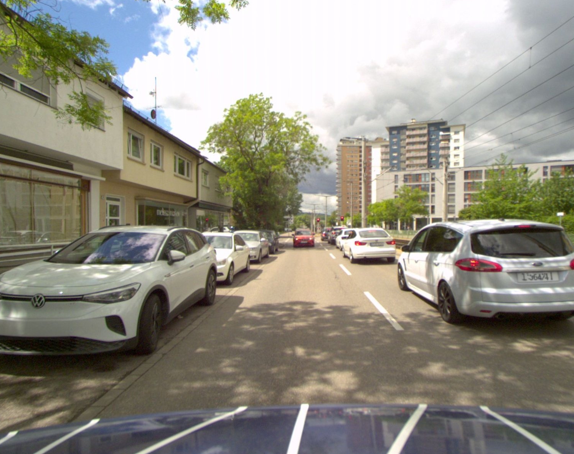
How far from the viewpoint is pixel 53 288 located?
4.21 m

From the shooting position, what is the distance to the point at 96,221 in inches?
581

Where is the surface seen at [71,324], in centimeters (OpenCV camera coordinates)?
(-222, 102, 375)

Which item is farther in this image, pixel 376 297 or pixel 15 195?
pixel 15 195

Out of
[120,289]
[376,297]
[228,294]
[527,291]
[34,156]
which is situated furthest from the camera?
[34,156]

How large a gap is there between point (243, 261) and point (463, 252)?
7.71 m

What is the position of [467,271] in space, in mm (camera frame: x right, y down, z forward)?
(2532, 626, 4738)

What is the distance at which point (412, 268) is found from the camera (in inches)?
277

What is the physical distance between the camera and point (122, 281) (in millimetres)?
4429

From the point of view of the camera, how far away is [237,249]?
10802 mm

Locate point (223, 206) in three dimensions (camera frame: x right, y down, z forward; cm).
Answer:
(-582, -195, 3319)

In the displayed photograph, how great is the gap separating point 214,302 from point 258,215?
21436mm

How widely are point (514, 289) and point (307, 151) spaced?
79.6 ft

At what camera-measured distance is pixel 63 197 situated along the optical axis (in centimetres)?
1223

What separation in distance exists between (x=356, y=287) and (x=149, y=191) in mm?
13428

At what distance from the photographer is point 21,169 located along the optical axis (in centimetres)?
1043

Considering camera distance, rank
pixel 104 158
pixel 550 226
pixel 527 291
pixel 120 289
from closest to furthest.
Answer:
pixel 120 289
pixel 527 291
pixel 104 158
pixel 550 226

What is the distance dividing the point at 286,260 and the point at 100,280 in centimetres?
1358

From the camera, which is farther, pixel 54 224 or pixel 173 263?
pixel 54 224

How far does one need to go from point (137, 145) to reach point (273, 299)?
12334 mm

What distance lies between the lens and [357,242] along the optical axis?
13.9 m

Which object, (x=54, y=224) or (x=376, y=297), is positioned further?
(x=54, y=224)

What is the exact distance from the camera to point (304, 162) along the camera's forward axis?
29189 mm
